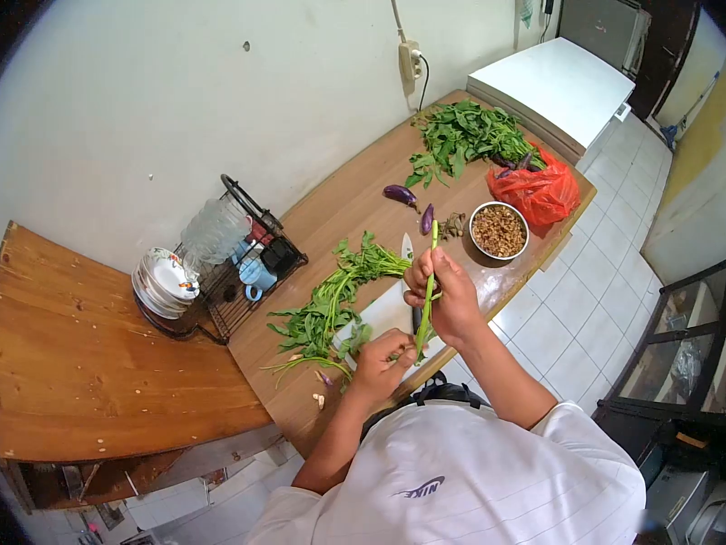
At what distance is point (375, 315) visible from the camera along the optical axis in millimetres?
783

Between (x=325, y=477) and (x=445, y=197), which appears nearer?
(x=325, y=477)

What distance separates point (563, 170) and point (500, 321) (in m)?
0.946

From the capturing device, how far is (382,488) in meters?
0.246

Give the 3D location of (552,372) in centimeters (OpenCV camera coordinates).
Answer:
(105.3, 54.4, 121.0)

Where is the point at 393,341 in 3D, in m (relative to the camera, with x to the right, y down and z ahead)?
(0.043, 0.097, 0.383)

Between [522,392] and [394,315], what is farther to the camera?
[394,315]

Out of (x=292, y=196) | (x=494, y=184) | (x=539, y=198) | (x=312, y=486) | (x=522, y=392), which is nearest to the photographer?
(x=522, y=392)

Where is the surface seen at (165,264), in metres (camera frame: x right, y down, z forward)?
(-0.534, -0.027, 0.615)

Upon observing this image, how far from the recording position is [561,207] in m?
0.624

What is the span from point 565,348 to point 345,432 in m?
1.454

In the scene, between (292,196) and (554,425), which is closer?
(554,425)

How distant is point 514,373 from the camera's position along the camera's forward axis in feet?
1.097

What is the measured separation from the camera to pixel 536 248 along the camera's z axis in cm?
72.4

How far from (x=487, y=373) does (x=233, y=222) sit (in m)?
0.696

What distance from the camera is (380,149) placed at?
96.5cm

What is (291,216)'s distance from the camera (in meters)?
0.981

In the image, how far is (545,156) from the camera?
2.468 feet

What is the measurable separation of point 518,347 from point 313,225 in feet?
4.019

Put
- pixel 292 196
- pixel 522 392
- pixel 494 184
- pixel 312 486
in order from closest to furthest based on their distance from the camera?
pixel 522 392 → pixel 312 486 → pixel 494 184 → pixel 292 196

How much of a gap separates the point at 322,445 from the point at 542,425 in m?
0.346

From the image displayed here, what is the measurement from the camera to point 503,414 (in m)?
0.350

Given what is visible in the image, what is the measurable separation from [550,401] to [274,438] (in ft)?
4.420
